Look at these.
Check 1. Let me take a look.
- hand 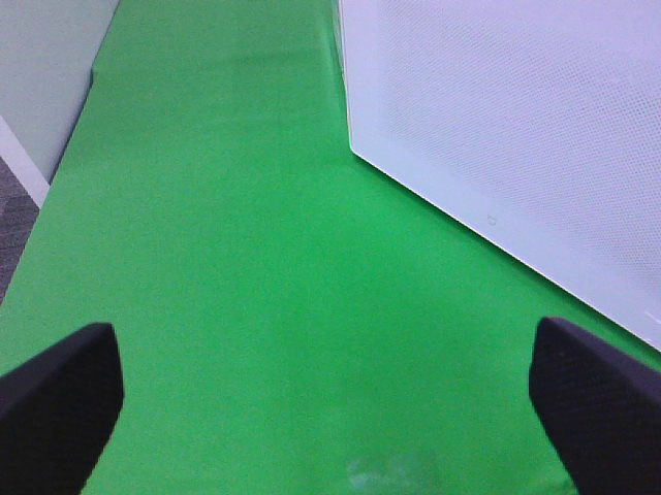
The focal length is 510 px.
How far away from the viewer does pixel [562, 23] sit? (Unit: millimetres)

297 mm.

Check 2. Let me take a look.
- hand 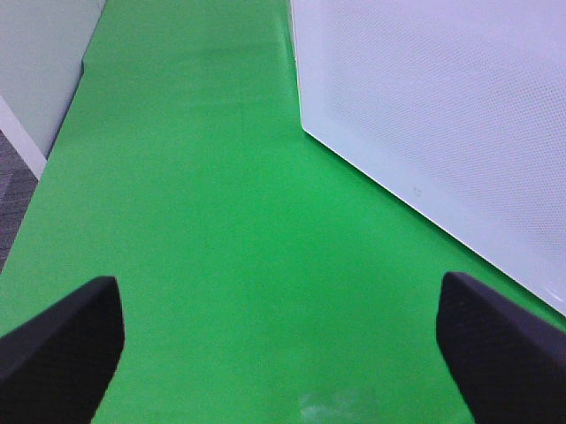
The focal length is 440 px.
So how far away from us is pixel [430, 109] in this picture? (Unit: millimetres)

359 mm.

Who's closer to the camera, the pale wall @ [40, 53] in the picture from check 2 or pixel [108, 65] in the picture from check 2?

The pale wall @ [40, 53] in the picture from check 2.

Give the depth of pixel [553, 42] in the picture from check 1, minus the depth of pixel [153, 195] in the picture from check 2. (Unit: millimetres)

-202 mm.

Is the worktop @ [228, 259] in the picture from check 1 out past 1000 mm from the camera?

No.

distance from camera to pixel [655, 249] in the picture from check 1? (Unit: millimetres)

330 mm.

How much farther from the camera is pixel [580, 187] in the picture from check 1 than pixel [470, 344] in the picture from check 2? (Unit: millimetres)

243 mm.

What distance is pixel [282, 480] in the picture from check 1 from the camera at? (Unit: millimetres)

341 mm.

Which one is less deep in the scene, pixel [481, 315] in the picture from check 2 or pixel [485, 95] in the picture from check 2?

Pixel [481, 315] in the picture from check 2.

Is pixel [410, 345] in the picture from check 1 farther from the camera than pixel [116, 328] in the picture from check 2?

Yes.

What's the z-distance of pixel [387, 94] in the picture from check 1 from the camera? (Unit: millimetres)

453 mm.

